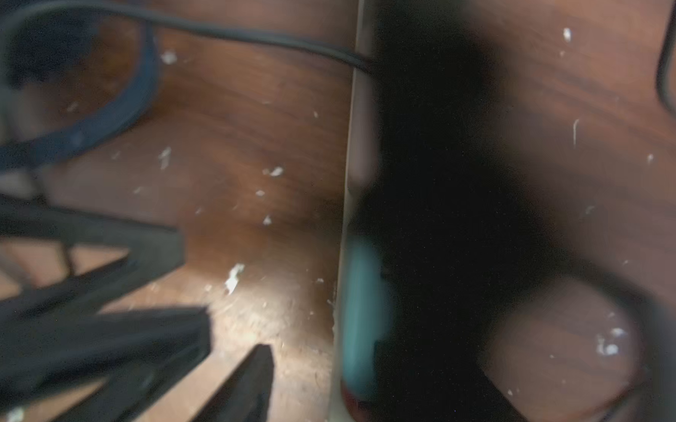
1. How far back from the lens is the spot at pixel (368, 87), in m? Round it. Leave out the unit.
0.13
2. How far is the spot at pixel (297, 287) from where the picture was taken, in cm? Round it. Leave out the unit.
14
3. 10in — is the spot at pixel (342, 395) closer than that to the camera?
yes
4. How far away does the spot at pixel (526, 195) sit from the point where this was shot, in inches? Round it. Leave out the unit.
5
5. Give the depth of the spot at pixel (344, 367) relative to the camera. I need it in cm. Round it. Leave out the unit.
13
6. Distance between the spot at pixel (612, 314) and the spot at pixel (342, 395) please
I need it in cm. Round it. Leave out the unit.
15
